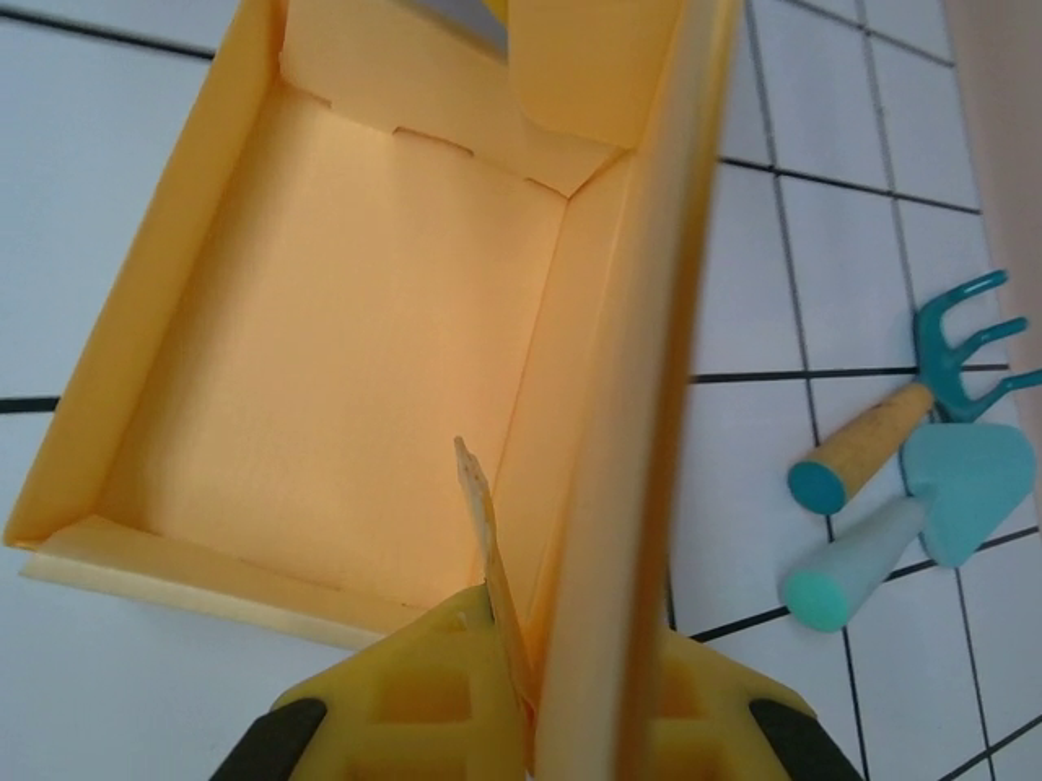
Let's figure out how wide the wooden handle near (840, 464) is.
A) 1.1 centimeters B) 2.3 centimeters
B) 2.3 centimeters
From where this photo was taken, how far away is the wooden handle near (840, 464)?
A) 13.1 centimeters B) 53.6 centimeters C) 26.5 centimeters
C) 26.5 centimeters
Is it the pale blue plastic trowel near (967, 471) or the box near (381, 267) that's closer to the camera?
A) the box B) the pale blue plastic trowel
A) the box
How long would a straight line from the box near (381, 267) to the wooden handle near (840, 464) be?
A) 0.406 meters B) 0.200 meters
B) 0.200 meters
